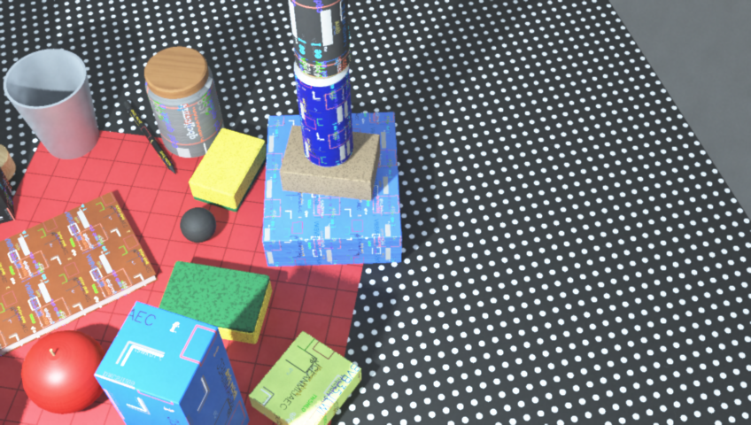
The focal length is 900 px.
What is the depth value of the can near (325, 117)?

88.4 cm.

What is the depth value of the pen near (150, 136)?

108.6 cm.

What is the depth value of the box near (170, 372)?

70.0 cm.

